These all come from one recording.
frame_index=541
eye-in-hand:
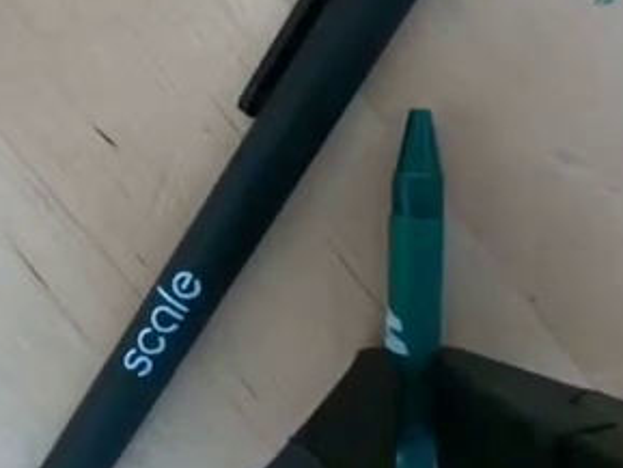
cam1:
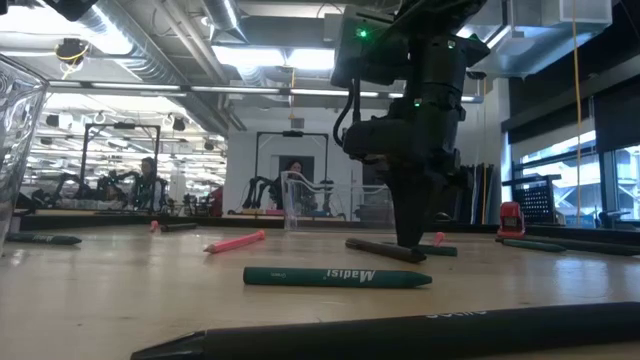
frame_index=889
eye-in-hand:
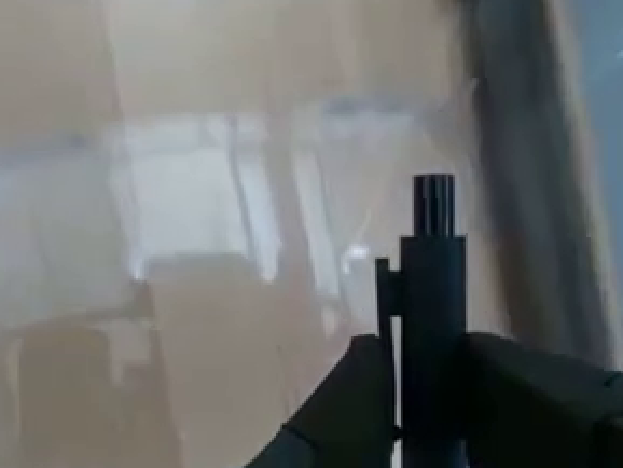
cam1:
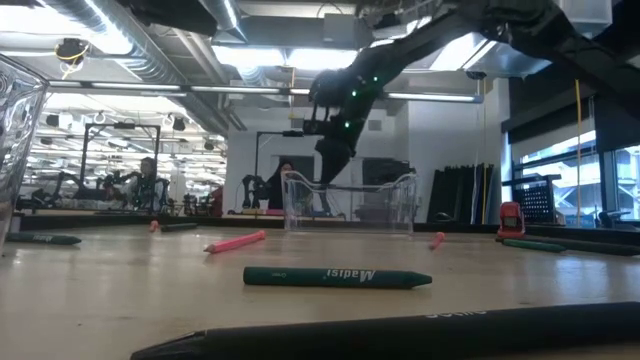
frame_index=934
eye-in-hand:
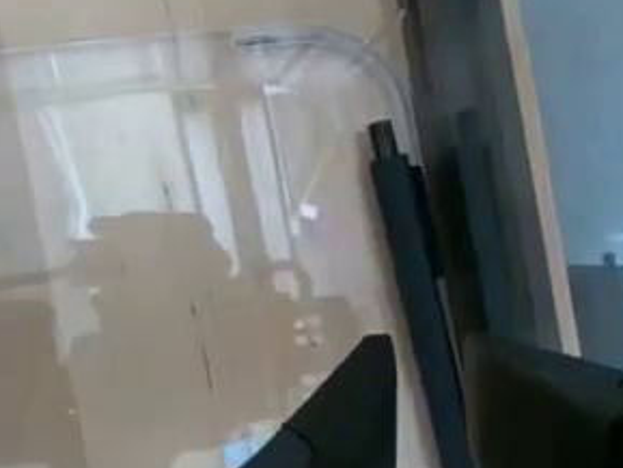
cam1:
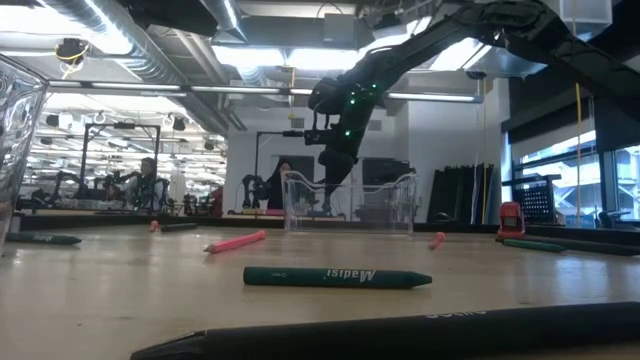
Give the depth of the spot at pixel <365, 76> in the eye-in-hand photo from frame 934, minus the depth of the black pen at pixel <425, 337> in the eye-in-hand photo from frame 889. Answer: 3.6 inches
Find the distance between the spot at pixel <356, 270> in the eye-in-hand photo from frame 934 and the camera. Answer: Approximately 7.4 inches
